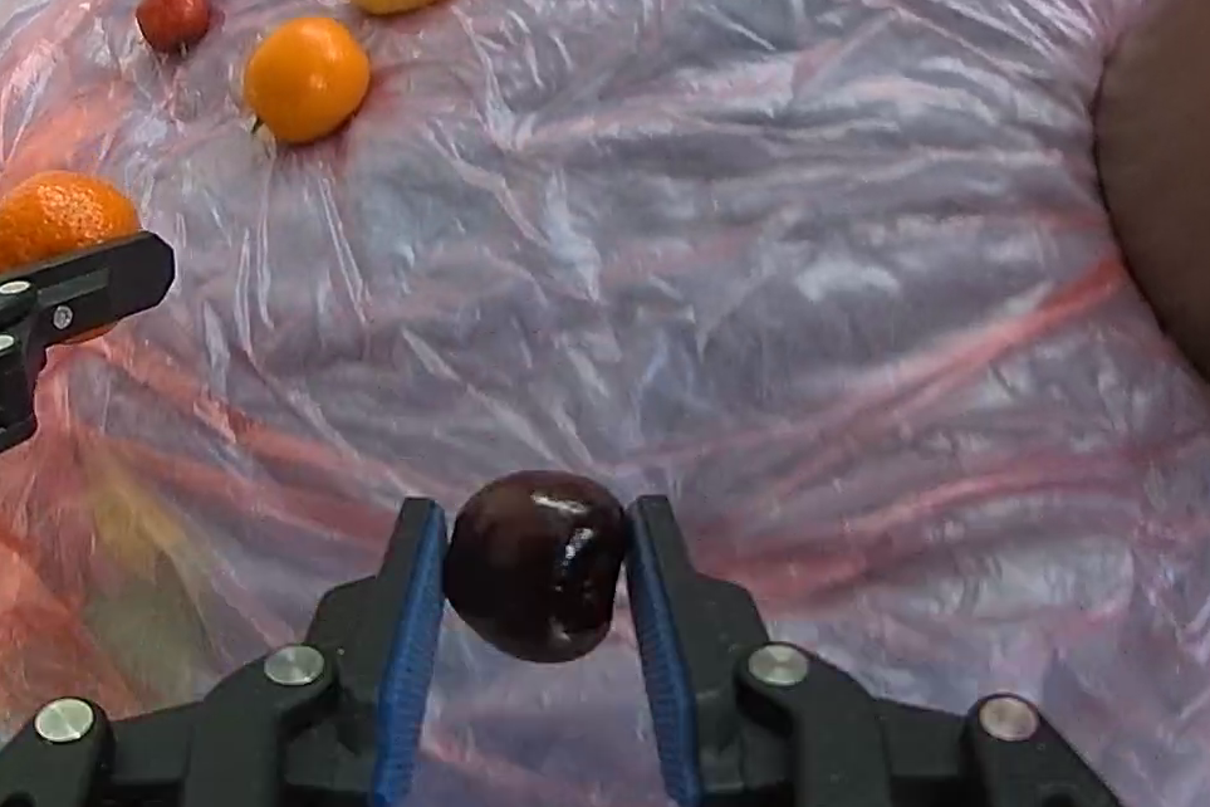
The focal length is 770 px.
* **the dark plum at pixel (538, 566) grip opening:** 26 millimeters
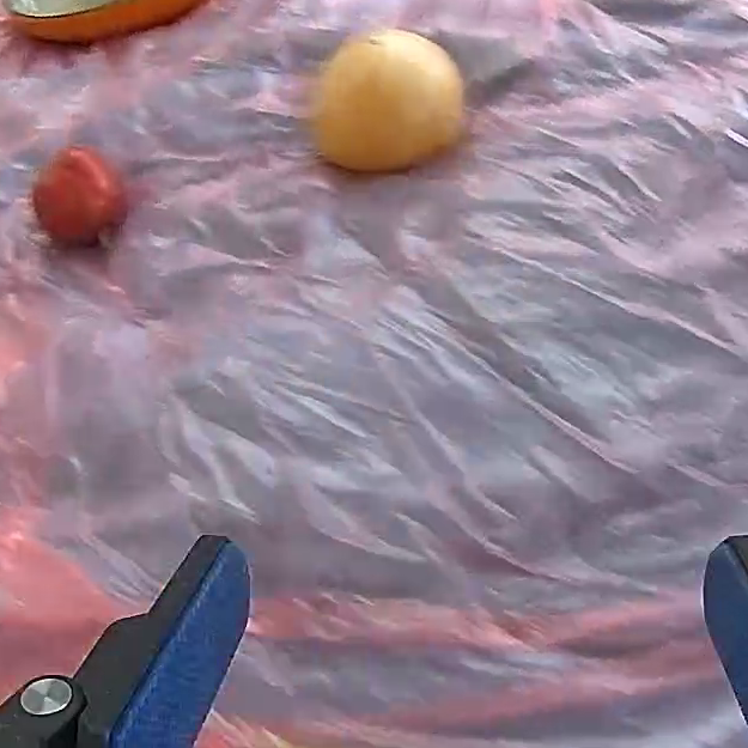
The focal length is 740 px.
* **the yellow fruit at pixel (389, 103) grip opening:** 53 millimeters
